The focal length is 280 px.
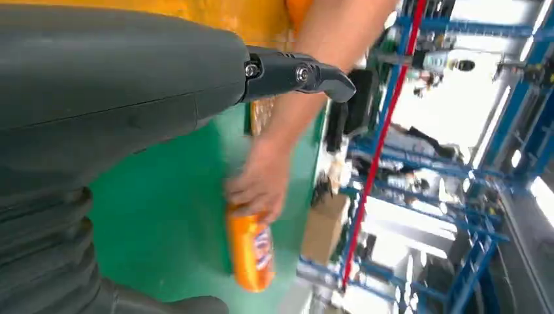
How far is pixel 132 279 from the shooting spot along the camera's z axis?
32.6 cm

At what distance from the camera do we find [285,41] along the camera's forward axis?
50.8cm

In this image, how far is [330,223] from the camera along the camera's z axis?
1.029 meters
